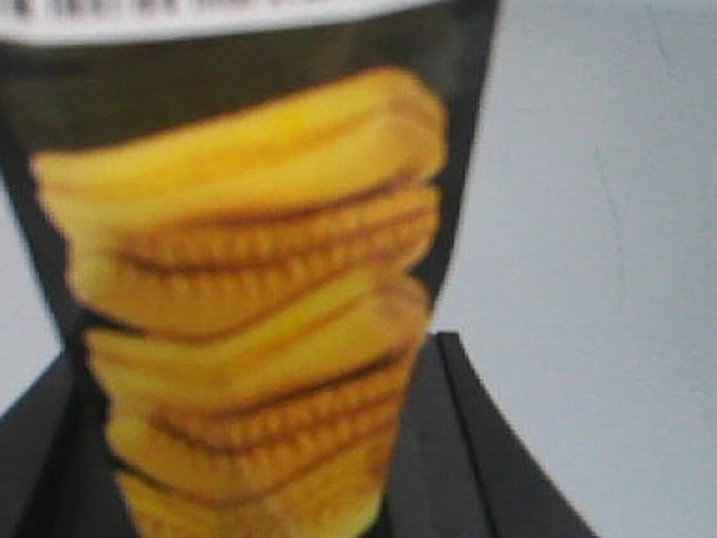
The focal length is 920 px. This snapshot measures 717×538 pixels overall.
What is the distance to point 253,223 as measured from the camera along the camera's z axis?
2.54 inches

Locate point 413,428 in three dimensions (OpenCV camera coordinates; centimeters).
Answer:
(0.6, 1.7, 10.0)

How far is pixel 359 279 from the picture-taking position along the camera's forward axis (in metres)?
0.07

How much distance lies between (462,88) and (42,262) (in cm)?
3.6

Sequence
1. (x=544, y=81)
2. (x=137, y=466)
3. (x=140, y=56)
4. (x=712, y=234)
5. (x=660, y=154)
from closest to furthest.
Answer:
1. (x=140, y=56)
2. (x=137, y=466)
3. (x=712, y=234)
4. (x=660, y=154)
5. (x=544, y=81)

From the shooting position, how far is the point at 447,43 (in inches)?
2.59

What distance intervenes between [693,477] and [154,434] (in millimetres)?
1349

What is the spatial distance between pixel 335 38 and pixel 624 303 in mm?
1558

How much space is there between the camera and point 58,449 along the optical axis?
91 millimetres

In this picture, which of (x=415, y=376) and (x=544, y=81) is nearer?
(x=415, y=376)

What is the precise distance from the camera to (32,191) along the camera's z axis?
0.07m

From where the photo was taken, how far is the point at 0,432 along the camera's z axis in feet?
0.30

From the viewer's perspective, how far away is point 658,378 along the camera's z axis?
4.737ft

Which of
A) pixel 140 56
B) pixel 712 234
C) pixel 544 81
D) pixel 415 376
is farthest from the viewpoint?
pixel 544 81

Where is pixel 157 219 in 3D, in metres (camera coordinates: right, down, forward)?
(-0.014, -0.003, 0.064)

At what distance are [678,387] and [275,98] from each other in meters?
1.46

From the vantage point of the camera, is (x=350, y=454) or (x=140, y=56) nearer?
(x=140, y=56)

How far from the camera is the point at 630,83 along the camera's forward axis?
205.0cm

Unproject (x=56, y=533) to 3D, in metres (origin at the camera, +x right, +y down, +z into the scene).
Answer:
(-0.029, 0.025, 0.089)

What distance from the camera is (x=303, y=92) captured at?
2.42 inches

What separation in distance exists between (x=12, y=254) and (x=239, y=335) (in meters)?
1.64

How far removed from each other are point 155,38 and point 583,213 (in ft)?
5.63

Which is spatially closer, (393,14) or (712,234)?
(393,14)
